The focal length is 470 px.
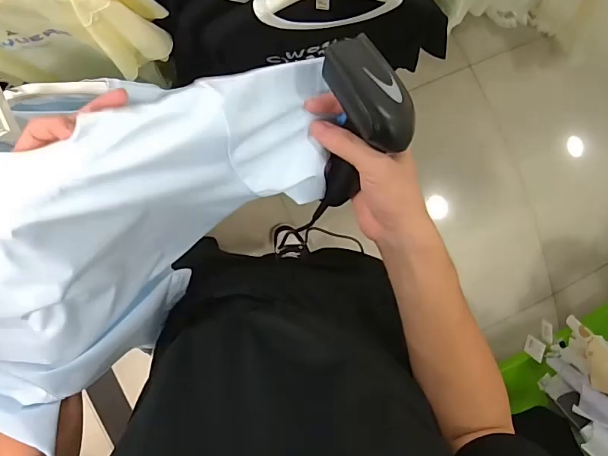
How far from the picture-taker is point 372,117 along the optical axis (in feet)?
1.213

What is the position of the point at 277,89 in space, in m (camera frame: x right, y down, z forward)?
(-0.016, -0.115, 0.378)

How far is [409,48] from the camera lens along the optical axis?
75.5 cm

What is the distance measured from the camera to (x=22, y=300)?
32.3 centimetres

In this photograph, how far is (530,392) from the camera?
106.1 centimetres

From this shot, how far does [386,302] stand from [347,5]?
403 millimetres

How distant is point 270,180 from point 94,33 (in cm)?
31.5

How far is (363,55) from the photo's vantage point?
14.38 inches

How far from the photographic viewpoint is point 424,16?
2.318 ft

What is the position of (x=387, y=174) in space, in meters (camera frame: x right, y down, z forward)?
(0.072, -0.045, 0.387)

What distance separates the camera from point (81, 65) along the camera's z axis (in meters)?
0.717

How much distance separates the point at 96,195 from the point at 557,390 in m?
1.169

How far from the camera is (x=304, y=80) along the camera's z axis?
400mm

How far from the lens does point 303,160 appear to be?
0.419 metres

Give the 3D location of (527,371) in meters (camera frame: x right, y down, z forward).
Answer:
(0.709, 0.374, 1.241)
